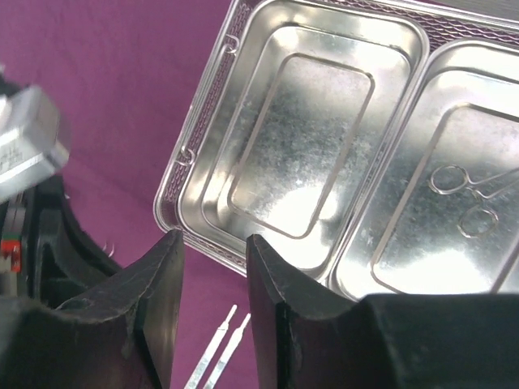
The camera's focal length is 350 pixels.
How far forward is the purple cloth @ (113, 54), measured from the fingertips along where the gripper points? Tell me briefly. Approximately 34.8 cm.
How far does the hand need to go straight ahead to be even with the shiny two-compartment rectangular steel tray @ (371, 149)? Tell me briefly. 16.1 cm.
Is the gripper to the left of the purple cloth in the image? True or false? false
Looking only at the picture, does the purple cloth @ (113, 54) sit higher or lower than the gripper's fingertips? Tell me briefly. The purple cloth @ (113, 54) is higher in the picture.
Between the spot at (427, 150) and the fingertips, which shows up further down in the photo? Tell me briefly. In the photo, the fingertips appear further down.
